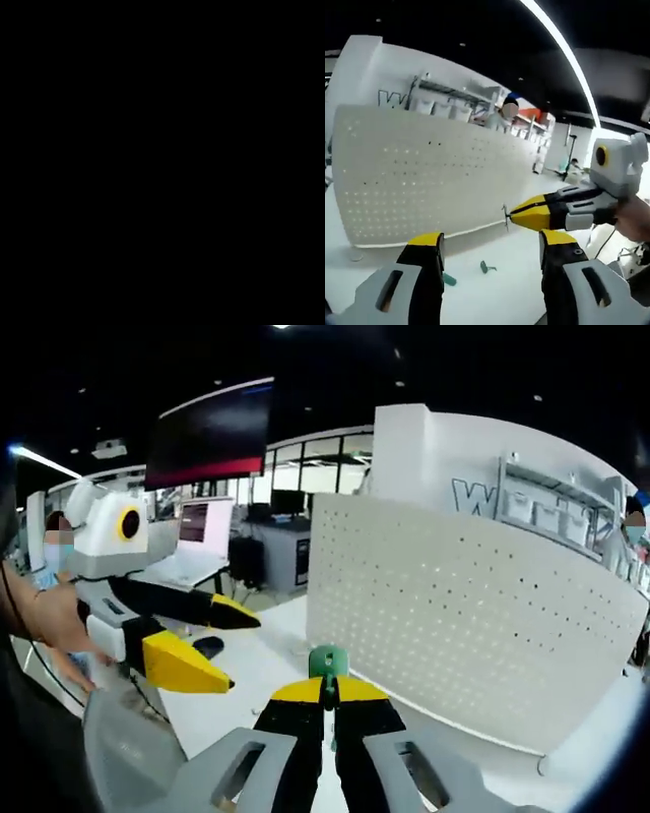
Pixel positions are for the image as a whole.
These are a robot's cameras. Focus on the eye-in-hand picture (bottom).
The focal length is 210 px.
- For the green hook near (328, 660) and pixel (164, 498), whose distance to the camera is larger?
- Pixel (164, 498) is further.
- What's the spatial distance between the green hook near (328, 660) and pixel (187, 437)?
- Looks like 82.9 centimetres.
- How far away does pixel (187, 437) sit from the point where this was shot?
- Looks like 51.1 centimetres.
